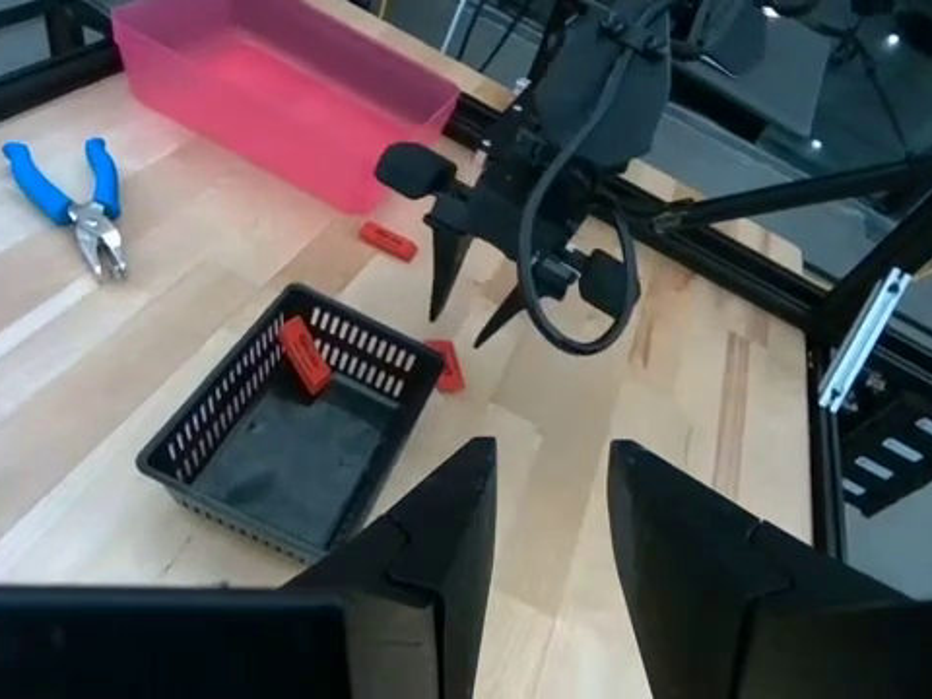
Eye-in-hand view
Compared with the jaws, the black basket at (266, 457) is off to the left.
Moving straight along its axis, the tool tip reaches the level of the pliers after 0.34 metres.
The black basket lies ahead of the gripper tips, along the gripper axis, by 0.24 metres.
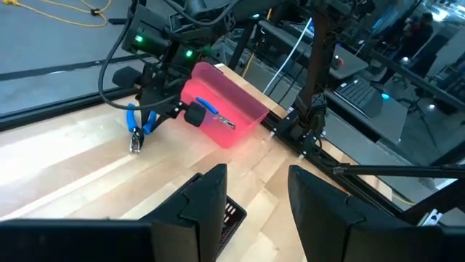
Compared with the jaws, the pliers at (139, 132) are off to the left.
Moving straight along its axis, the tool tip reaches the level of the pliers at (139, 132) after 0.35 metres.
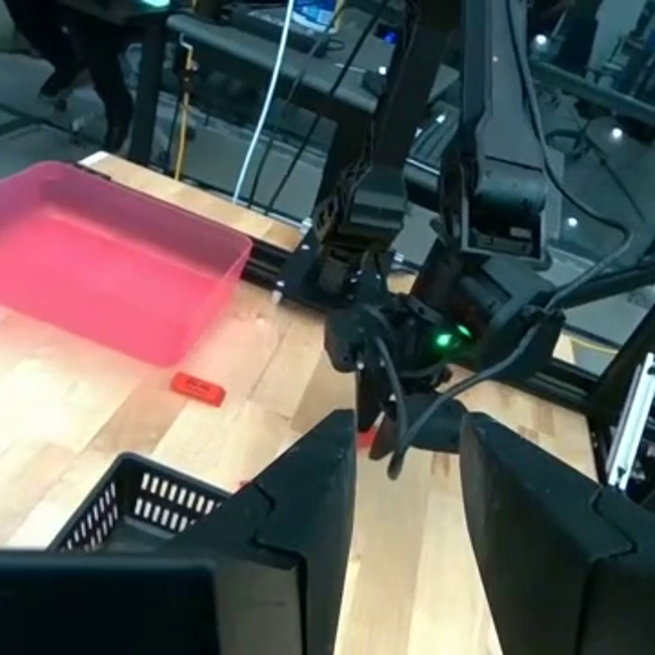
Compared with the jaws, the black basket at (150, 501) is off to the left.
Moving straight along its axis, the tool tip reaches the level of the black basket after 0.26 metres.
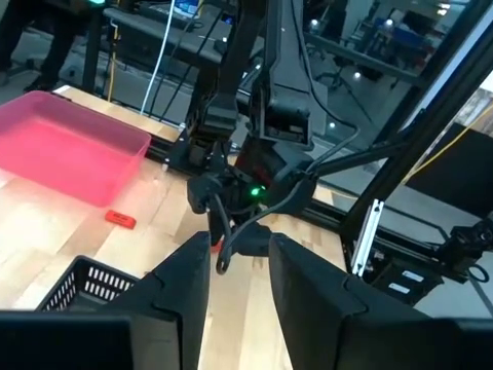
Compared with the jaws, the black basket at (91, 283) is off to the left.
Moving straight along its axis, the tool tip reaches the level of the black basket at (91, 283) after 0.26 metres.
